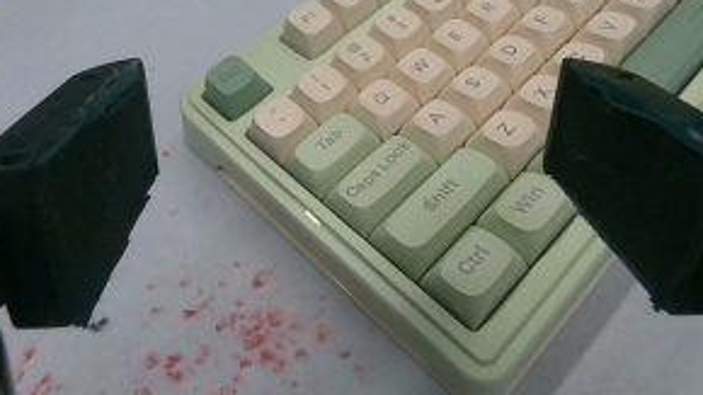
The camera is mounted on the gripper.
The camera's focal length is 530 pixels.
Q1. If the wrist turned the camera toward the green space bar, would it be turning right or left? Return JSON.
A1. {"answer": "right"}

Q2. For a loop over y counting up from 0 in top-left-origin pixel coordinates, which is reached first, the green space bar or the Ctrl key at x=469, y=282? Return JSON.
A2. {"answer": "the green space bar"}

Q3. To stop the green space bar from being pushed sideways into the Ctrl key at x=469, y=282, which side of the green space bar should a stopper go on, right or left, as the camera sees it? Return JSON.
A3. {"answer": "left"}

Q4. Should a centred tool travel away from or towards the left side of the frame to grab the Ctrl key at x=469, y=282? Return JSON.
A4. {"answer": "away from"}

